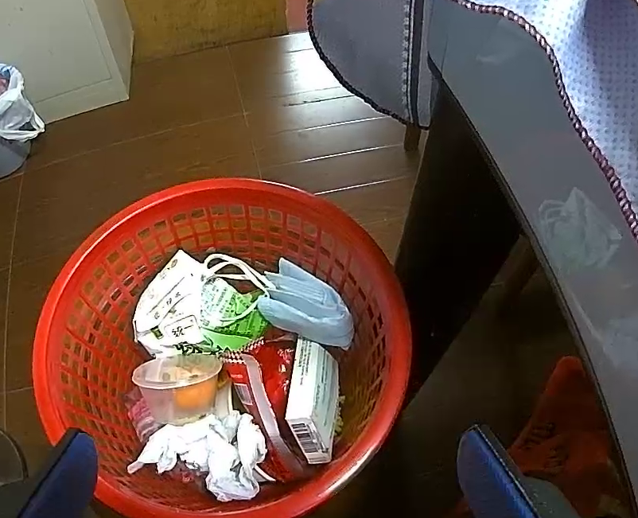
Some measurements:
Q1. what depth is the blue face mask at column 305, row 306 at
Answer in centimetres.
A1. Approx. 30.3 cm.

Q2. What's the length of the vector from the blue face mask at column 305, row 306 to the white box at column 309, row 394 (centimetres)?
A2. Approx. 5.6 cm.

Q3. In this picture, how far from the camera is the white box at column 309, row 394 (centimetres)?
A3. Approx. 27.3 cm.

Q4. Tell me how far into the scene the spot at column 270, row 173 sits, measured from the camera. Answer in centimetres.
A4. Approx. 108.2 cm.

Q5. Depth of the spot at column 49, row 53 from the viewer (centimetres)?
A5. Approx. 102.8 cm.

Q6. Which is nearer to the camera, would you say: the spot at column 399, row 356 or the spot at column 9, row 263?
A6. The spot at column 399, row 356.

Q7. Estimate how far from the lens the spot at column 0, row 76 is. Answer in centimetres.
A7. Approx. 97.2 cm.

Q8. Please tell me the depth of the spot at column 366, row 450 as seen from the camera. Answer in centimetres.
A8. Approx. 21.5 cm.

